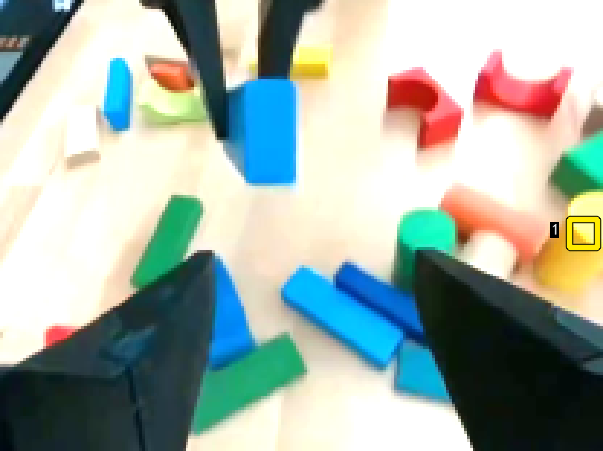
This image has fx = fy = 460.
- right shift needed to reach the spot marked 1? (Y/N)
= Y
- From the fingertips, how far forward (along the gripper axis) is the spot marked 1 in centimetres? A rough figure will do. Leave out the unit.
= 12
